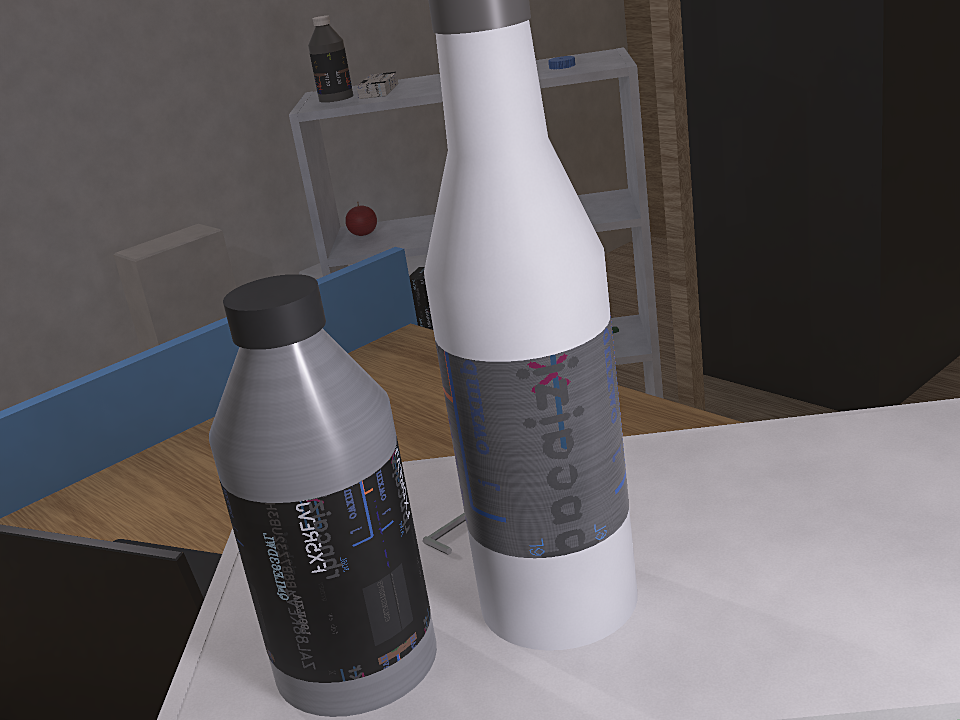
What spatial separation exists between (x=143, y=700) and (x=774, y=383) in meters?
2.58

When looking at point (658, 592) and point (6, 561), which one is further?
point (6, 561)

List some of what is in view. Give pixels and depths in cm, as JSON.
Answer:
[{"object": "hex key", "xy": [441, 533], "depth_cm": 47.1}]

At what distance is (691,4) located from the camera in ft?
9.34

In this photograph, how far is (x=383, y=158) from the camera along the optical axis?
11.528ft

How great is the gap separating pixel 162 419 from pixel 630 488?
3.129 feet

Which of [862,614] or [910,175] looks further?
[910,175]

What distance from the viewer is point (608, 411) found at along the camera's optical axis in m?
0.37

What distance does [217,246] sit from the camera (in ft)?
8.35

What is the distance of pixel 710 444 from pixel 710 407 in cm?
267.4

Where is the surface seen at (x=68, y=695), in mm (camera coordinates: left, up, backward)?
(309, -252, -828)

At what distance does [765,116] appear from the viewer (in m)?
2.81

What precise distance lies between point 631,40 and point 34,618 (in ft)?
12.48

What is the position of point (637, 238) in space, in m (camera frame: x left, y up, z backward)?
(-0.309, 0.238, -2.166)

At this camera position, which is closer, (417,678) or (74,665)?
(417,678)

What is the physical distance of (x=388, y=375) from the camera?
141.6 cm

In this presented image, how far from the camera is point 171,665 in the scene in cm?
74.5

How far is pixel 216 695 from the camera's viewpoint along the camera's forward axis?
0.40 m
